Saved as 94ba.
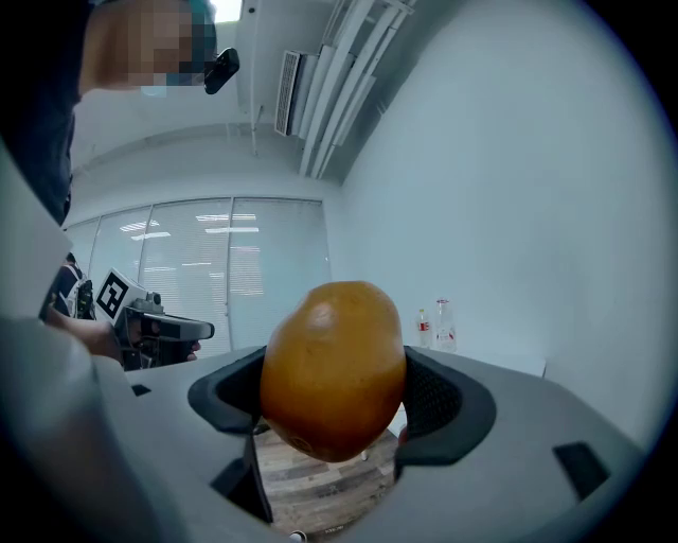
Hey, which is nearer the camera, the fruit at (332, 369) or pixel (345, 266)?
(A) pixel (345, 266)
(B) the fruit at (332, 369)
(B) the fruit at (332, 369)
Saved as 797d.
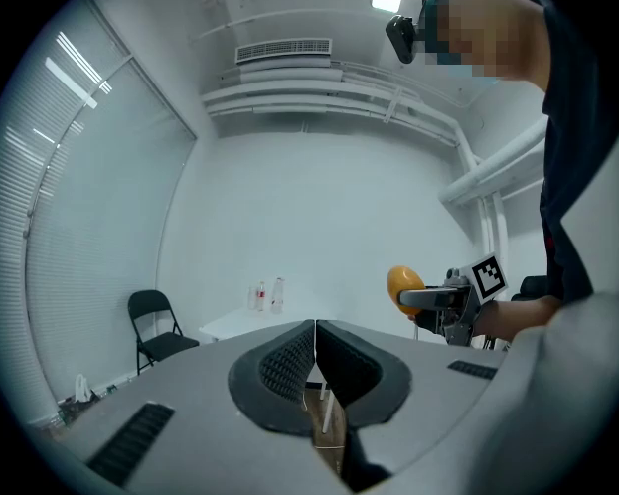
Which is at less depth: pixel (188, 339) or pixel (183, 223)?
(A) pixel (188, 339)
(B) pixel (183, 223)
(A) pixel (188, 339)
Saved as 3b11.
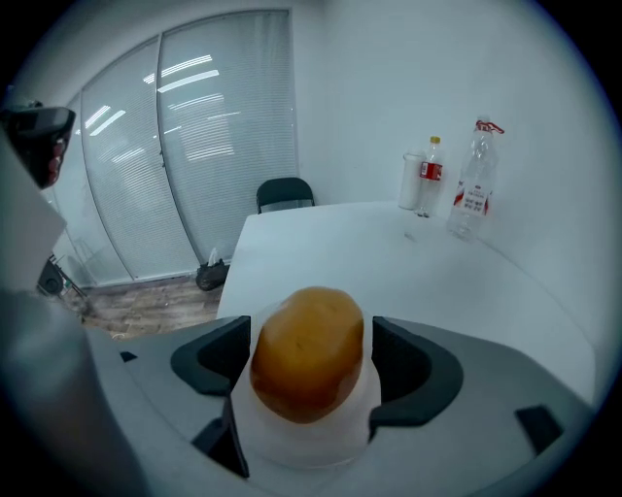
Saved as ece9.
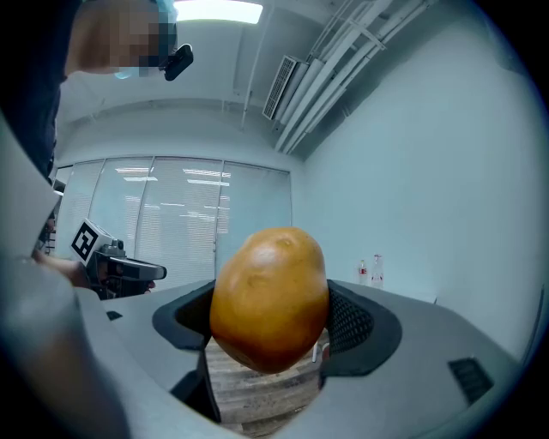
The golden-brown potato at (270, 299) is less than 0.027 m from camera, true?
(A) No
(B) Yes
(A) No
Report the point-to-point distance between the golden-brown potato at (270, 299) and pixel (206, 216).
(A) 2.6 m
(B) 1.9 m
(B) 1.9 m
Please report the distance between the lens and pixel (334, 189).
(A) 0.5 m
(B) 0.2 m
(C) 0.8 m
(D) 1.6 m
(D) 1.6 m
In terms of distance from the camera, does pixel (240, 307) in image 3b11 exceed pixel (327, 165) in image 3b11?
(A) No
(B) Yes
(A) No
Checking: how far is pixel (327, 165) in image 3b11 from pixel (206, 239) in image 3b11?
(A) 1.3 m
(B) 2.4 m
(A) 1.3 m
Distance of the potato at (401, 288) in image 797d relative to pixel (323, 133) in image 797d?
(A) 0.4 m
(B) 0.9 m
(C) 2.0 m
(C) 2.0 m
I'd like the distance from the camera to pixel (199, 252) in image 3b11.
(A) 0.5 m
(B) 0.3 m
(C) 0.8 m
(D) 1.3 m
(D) 1.3 m
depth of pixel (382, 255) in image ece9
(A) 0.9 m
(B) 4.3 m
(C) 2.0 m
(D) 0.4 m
(A) 0.9 m
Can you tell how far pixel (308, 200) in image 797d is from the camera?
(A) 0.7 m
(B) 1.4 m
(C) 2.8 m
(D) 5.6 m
(B) 1.4 m
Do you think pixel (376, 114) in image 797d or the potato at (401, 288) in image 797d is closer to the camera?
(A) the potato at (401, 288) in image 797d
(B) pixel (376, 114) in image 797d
(A) the potato at (401, 288) in image 797d
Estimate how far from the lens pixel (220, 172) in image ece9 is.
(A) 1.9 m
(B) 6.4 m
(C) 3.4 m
(A) 1.9 m
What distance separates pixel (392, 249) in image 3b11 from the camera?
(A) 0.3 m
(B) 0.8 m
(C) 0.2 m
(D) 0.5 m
(A) 0.3 m
